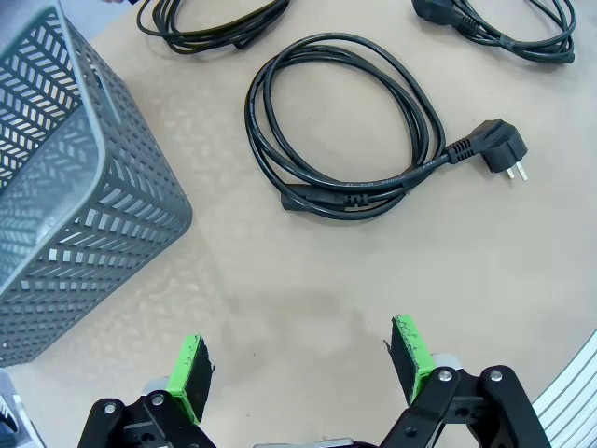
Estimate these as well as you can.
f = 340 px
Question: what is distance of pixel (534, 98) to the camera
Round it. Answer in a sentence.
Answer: The depth is 24 centimeters.

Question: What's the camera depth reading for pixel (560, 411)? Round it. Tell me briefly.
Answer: About 21 centimeters.

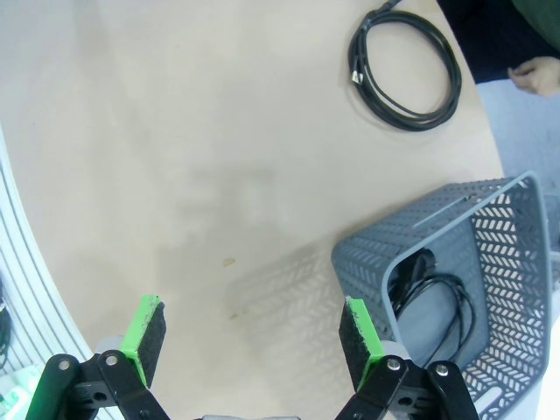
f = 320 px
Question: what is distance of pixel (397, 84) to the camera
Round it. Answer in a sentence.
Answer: The depth is 34 centimeters.

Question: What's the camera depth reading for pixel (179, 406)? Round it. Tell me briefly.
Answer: About 31 centimeters.

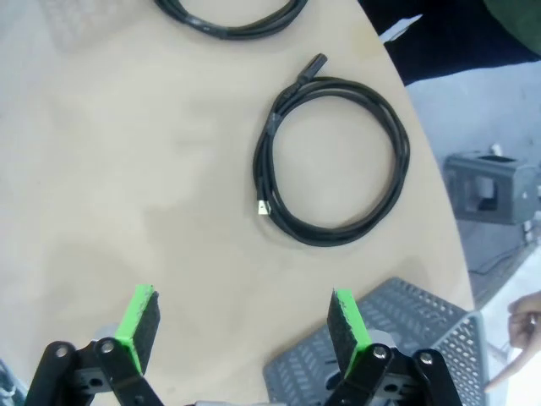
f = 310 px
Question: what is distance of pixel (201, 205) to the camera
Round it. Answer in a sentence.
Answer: The depth is 28 centimeters.

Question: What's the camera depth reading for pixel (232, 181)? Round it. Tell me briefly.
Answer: About 28 centimeters.

